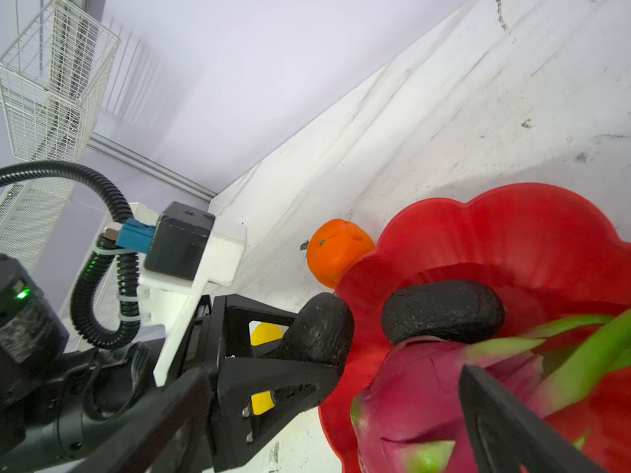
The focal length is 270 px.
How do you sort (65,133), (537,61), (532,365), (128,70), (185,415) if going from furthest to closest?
1. (65,133)
2. (128,70)
3. (537,61)
4. (532,365)
5. (185,415)

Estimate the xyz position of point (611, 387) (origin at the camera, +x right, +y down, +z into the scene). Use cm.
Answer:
(16.9, 8.1, 14.3)

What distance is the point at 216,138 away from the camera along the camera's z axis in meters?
0.69

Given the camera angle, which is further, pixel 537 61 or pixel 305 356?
pixel 537 61

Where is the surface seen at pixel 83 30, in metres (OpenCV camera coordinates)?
(-0.383, -0.321, 0.455)

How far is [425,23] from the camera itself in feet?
1.28

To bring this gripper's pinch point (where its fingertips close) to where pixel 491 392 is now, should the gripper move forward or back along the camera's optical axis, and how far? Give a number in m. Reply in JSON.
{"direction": "back", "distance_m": 0.022}

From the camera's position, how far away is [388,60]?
0.45 meters

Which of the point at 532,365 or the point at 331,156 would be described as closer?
the point at 532,365

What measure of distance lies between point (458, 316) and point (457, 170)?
0.15m

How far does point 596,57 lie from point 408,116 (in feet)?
0.60

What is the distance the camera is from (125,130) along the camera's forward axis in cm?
70.7

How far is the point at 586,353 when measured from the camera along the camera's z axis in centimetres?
13.1

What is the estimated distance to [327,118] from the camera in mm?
510

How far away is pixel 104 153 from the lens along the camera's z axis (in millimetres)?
757

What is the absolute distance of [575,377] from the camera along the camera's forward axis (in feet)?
0.43

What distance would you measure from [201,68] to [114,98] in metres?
0.25

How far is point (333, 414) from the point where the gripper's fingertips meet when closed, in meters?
0.17

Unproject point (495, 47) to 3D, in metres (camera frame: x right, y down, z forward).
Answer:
(0.205, -0.202, 0.284)

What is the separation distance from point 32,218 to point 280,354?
67.3 centimetres

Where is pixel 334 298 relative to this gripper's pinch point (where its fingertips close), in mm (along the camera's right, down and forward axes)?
(10, -5, 101)

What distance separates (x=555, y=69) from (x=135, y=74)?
0.69 metres

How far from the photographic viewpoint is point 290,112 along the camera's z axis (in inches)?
22.87

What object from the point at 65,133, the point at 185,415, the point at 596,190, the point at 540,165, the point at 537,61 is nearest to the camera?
the point at 185,415

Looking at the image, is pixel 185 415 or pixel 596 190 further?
pixel 596 190

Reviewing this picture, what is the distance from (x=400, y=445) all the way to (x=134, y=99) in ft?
2.49

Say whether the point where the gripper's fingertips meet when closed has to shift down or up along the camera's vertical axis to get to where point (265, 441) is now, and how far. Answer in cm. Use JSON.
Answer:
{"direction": "down", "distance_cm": 7.7}
